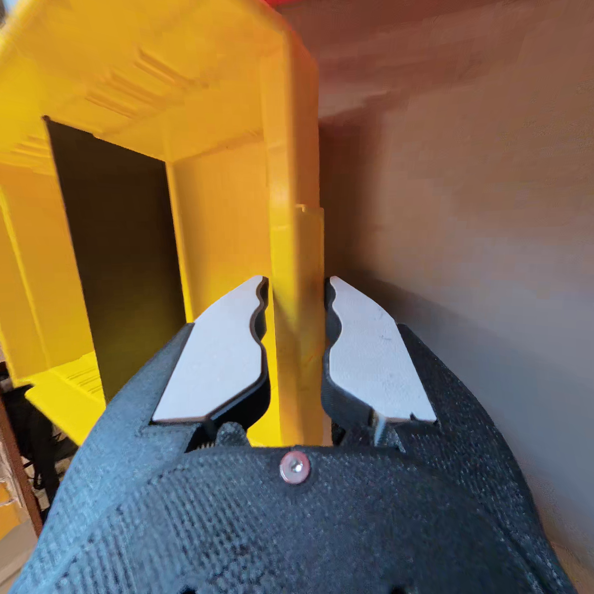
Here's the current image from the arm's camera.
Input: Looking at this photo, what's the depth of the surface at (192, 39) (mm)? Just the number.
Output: 97
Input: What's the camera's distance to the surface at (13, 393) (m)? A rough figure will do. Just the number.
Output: 1.20
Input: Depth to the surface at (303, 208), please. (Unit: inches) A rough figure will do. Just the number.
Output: 4
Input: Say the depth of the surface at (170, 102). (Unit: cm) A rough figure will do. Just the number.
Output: 13
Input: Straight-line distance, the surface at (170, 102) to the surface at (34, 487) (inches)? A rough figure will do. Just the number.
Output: 83
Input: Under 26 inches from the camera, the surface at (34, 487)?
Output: No
